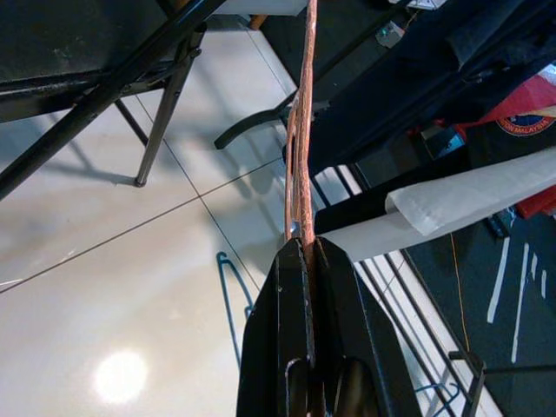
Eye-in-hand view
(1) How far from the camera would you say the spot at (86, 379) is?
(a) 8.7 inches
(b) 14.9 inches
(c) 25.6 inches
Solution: c
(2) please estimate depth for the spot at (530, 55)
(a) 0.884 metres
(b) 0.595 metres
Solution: b
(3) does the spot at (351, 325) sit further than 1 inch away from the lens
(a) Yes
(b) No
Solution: a
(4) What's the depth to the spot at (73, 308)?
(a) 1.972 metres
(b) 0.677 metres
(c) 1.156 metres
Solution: b
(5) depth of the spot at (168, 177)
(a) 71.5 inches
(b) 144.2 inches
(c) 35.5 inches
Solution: c
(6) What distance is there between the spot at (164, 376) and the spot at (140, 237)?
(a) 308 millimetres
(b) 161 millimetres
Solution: a
